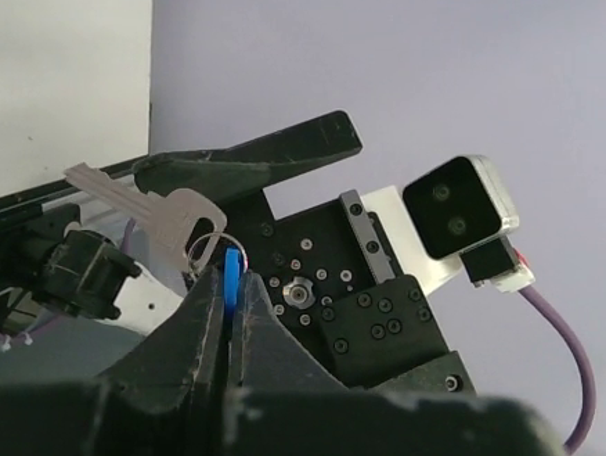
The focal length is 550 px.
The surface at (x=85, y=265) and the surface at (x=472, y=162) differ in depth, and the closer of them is the surface at (x=472, y=162).
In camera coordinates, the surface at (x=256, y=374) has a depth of 0.078 m.
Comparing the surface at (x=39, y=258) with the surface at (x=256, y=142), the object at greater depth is the surface at (x=39, y=258).
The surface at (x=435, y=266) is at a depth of 0.283 m.
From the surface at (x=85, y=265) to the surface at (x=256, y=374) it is 0.469 m.
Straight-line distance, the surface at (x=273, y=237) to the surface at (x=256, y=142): 0.051 m.
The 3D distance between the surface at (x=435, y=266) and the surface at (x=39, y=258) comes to 0.422 m.
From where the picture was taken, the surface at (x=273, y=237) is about 0.264 m away.
